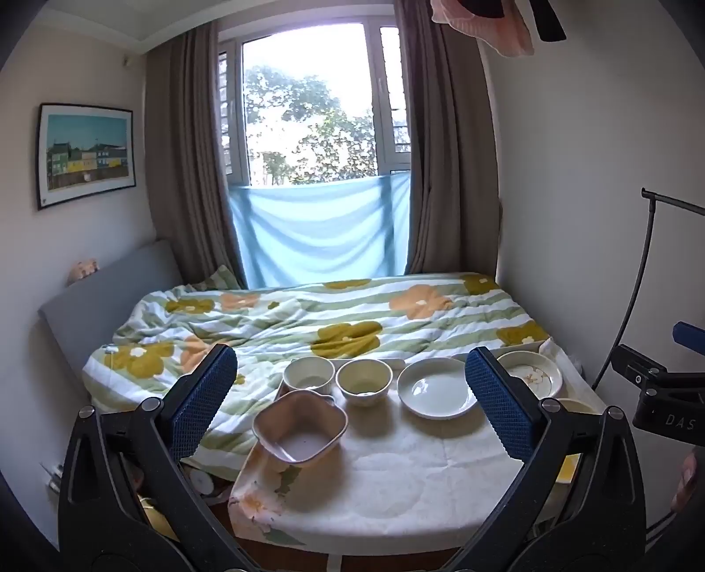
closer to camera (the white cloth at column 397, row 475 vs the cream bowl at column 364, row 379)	The white cloth.
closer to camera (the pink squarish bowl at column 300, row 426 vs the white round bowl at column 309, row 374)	The pink squarish bowl.
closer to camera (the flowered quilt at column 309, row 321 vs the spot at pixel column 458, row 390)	The spot at pixel column 458, row 390.
